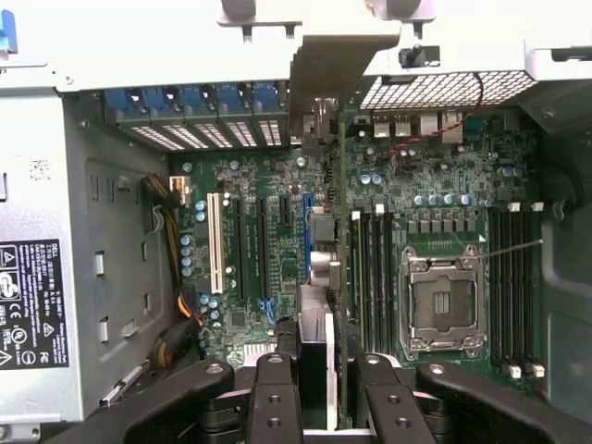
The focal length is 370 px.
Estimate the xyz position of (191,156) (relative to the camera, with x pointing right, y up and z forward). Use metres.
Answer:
(-0.092, 0.061, 0.320)

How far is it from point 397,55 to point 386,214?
165 mm

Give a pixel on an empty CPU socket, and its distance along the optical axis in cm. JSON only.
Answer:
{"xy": [443, 300], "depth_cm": 32.2}

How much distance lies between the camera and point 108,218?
21.7cm

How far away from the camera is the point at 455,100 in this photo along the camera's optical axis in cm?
26.8

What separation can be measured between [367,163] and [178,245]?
180mm

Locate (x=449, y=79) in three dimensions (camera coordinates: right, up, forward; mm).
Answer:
(97, 93, 227)

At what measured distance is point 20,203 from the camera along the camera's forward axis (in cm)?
17.6

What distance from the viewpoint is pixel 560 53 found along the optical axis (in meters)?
0.188

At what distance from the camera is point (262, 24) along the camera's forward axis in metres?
0.334

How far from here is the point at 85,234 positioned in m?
0.191

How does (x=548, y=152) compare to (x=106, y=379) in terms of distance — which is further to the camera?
(x=548, y=152)

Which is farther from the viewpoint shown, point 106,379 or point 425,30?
point 425,30

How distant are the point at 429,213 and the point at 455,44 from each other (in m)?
0.173

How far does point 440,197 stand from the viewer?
32.1 centimetres

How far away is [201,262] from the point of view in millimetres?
321

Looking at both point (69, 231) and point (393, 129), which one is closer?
point (69, 231)

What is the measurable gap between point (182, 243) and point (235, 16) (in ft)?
0.693
